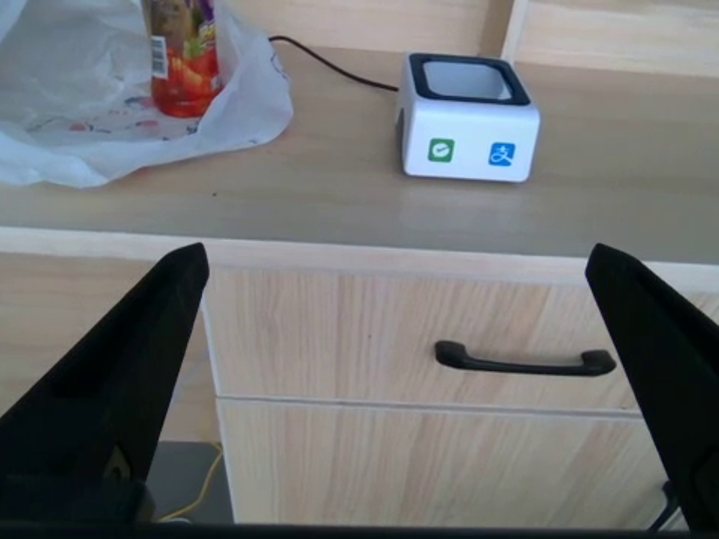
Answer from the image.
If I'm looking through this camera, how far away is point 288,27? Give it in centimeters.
69.7 centimeters.
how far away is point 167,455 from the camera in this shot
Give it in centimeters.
118.2 centimeters.
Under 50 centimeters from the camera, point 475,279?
Yes.
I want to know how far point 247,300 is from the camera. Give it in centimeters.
33.5 centimeters.
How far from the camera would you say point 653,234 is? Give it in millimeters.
341 millimeters.
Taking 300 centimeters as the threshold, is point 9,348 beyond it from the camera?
No.
